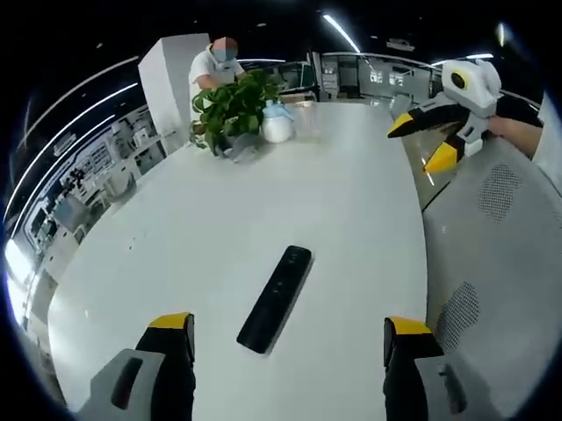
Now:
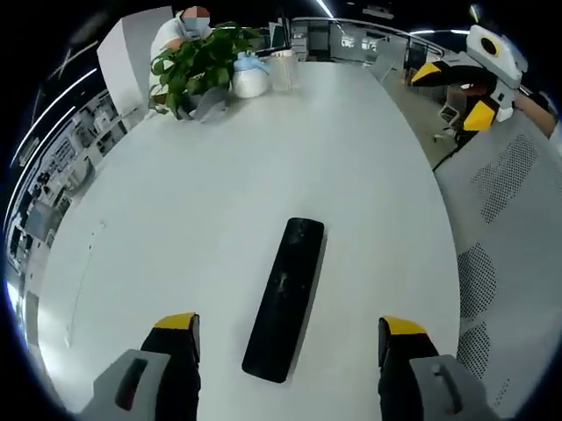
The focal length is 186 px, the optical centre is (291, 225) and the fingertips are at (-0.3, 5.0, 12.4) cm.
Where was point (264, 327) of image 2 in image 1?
[259, 314]
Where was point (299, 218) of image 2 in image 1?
[294, 246]
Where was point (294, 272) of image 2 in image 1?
[286, 281]
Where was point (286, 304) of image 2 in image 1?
[278, 302]
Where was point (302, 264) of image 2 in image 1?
[292, 277]
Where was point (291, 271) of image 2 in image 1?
[284, 280]
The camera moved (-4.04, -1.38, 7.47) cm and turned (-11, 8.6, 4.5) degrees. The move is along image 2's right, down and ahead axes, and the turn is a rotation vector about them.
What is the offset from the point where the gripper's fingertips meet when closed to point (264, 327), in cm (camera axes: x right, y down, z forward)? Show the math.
Same point in image 1: (259, 314)
Lens distortion: large, but it mostly cancels out here
With the camera's turn undone = (259, 314) rotated by (11, -8.6, -4.5) degrees = (238, 279)
Disparity in y = 279 − 327 = -48 px
Pixels from centre = 279 − 225 = 54 px
Depth = (focal length × move down − pixels from centre × move ahead) ÷ disparity = (186 × (-1.38) − 54 × 7.47) ÷ (-48) = (-256.68 − 403.38) ÷ (-48) = -660.06 ÷ (-48) = 13.8 cm
Right of the camera ≈ -2.2 cm
Down from the camera ≈ 8.6 cm
From the fingertips = (right, down, depth) − fingertips = (-2.2, 8.6, 13.8) − (-0.3, 5.0, 12.4) = (-1.9, 3.6, 1.4) cm
Between the fingers? no
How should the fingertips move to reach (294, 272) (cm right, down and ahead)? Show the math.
Same point in image 1: (286, 281)
Lens distortion: small
With the camera's turn undone = (286, 281) rotated by (11, -8.6, -4.5) degrees = (261, 246)
Disparity in x = 261 − 294 = -33 px
Pixels from centre = 261 − 291 = -30 px
Depth = (focal length × move right − pixels from centre × move ahead) ÷ disparity = (186 × (-4.04) − (-30) × 7.47) ÷ (-33) = (-751.44 − (-224.1)) ÷ (-33) = -527.34 ÷ (-33) = 16.0 cm
Right of the camera = (x − centre x) × depth ÷ focal length = (294 − 291) × 16.0 ÷ 186 = 0.3 cm
Down from the camera = (y − centre y) × depth ÷ focal length = (272 − 225) × 16.0 ÷ 186 = 4.0 cm
From the fingertips = (right, down, depth) − fingertips = (0.3, 4.0, 16.0) − (-0.3, 5.0, 12.4) = (0.6, -1.0, 3.6) cm
Between the fingers? no
